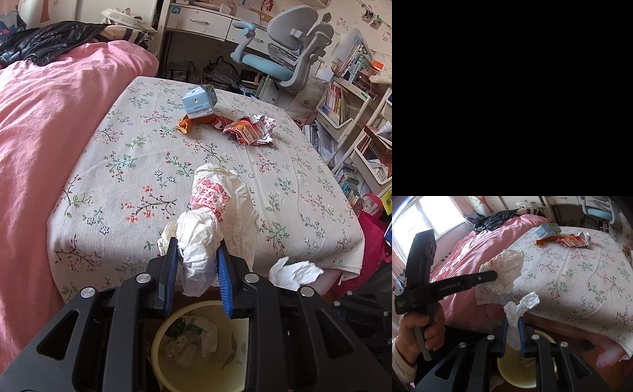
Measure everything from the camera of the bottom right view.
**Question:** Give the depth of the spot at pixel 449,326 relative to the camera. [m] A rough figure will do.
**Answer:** 0.25 meters

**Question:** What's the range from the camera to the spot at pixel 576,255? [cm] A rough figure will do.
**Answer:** 19 centimeters

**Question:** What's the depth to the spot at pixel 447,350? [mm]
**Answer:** 203 millimeters

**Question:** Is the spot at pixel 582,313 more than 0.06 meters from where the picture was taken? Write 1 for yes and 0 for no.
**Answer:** 1

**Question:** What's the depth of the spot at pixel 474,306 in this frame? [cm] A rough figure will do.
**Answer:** 32 centimeters

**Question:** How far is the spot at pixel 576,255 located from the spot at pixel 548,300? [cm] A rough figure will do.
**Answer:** 17 centimeters

